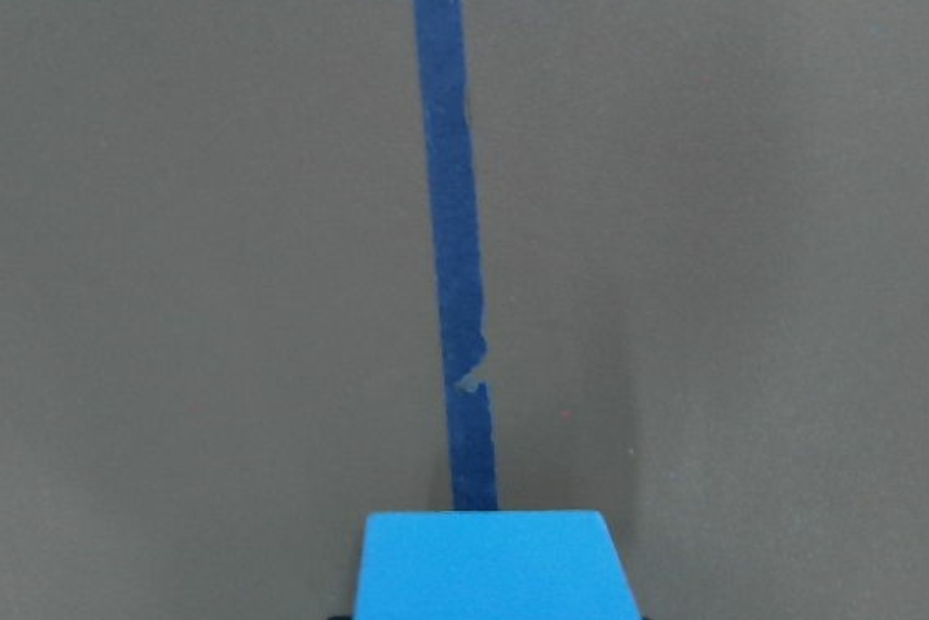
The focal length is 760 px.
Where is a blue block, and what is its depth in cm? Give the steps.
Pixel: (508, 574)
Edges: (361, 575), (624, 575)
Size in pixels = 624 − 361 = 263 px
True size ≈ 4.6 cm
Depth = focal length × true size ÷ size in pixels = 760 × 4.6 ÷ 263 = 13.3 cm
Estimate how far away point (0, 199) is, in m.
0.171
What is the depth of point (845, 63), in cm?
15.5
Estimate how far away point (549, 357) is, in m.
0.165
